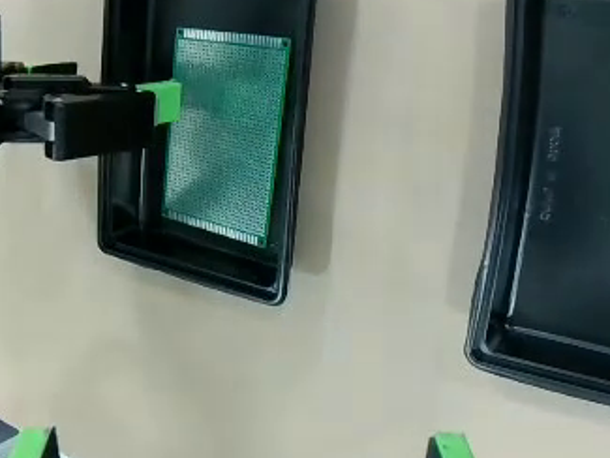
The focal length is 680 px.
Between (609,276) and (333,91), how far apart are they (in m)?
0.169

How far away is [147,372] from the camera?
0.459 meters

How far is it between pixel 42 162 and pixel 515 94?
34.6cm

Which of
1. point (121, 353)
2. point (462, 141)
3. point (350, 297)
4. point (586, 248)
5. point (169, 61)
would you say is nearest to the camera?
point (586, 248)

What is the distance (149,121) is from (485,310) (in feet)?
0.613

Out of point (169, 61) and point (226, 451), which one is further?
point (226, 451)

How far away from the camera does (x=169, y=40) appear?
15.46 inches

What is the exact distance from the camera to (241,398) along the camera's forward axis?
0.421 metres

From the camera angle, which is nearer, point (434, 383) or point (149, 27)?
point (434, 383)

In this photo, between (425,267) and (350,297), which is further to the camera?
(350,297)

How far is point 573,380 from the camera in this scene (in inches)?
11.21

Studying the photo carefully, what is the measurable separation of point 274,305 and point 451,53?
0.176 metres

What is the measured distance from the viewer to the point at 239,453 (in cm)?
43.0

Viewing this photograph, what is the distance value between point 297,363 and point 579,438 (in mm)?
169

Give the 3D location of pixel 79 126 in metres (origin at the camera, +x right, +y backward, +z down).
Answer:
(-0.102, -0.293, -0.048)

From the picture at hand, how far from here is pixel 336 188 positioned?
0.361 metres

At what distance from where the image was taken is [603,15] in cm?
27.5

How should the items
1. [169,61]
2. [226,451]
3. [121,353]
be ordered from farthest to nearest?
[121,353], [226,451], [169,61]

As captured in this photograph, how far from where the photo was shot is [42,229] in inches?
19.15

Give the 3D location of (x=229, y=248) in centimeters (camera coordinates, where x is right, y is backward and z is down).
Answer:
(-4.5, -40.0, 1.2)

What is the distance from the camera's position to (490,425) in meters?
0.340

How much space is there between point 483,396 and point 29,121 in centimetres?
26.8

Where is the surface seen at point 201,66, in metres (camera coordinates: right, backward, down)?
(-0.060, -0.386, -0.096)
